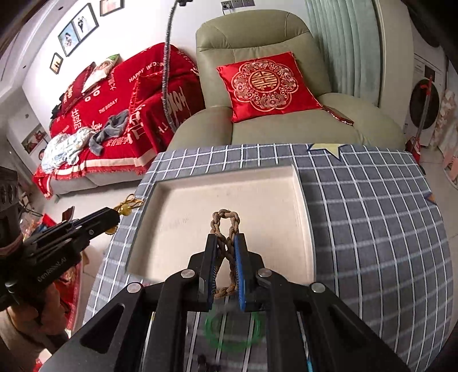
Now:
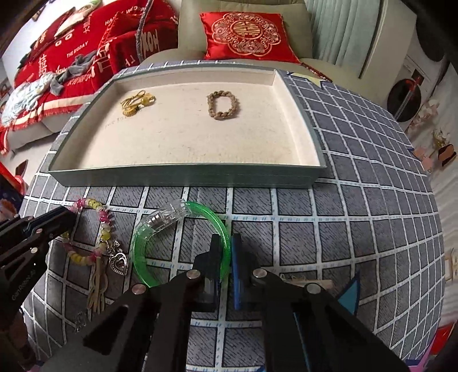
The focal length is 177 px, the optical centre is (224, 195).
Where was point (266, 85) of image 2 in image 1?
[285, 178]
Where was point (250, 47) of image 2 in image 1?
[272, 101]
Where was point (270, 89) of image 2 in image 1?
[289, 183]
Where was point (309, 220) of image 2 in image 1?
hidden
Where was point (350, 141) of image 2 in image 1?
[358, 226]
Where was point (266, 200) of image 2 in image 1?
hidden
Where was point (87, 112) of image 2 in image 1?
[141, 218]
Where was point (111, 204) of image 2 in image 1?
hidden
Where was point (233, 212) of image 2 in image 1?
hidden
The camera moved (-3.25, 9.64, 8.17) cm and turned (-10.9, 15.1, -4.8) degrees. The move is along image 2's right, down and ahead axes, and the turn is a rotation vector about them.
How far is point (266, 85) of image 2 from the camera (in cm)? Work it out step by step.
Match in image 1: (285, 178)
Lens distortion: too large to triangulate
Estimated depth ≈ 24.9 cm
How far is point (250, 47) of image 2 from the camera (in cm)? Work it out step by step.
Match in image 1: (272, 101)
Lens distortion: too large to triangulate
Estimated depth ≈ 53.1 cm
